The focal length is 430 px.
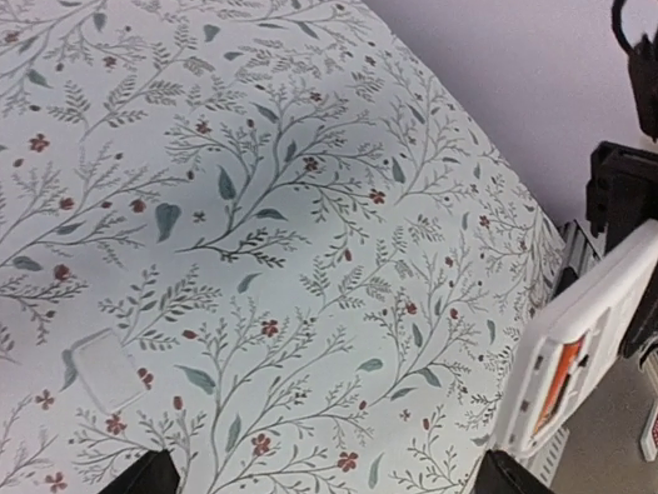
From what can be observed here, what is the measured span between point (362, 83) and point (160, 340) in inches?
14.54

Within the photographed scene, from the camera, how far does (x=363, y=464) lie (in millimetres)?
311

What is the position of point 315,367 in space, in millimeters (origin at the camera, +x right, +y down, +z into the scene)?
(-10, 94, 325)

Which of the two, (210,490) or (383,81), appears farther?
(383,81)

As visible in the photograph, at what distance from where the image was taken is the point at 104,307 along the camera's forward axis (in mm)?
263

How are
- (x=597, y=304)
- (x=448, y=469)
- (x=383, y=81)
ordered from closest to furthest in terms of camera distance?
(x=597, y=304) → (x=448, y=469) → (x=383, y=81)

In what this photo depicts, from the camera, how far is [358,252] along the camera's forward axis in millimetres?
386

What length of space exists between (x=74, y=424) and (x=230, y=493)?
0.381 ft

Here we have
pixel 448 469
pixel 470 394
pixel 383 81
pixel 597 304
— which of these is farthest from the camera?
pixel 383 81

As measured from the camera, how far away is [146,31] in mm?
363

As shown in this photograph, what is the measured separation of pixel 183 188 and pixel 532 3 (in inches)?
20.12

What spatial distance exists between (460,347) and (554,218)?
36.8 centimetres

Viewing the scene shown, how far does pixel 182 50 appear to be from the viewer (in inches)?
14.76

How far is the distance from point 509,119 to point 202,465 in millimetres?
608

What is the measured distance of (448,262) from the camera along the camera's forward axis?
441 mm

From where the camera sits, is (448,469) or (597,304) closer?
(597,304)

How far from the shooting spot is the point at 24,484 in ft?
0.63

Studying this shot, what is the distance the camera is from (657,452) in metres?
0.57

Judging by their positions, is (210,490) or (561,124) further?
(561,124)

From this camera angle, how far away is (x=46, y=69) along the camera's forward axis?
0.975ft

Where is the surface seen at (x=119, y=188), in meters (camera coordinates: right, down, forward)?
(-0.160, -0.046, 0.298)

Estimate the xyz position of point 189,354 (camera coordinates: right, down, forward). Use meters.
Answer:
(-0.098, 0.075, 0.281)

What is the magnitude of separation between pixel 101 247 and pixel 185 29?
252 mm
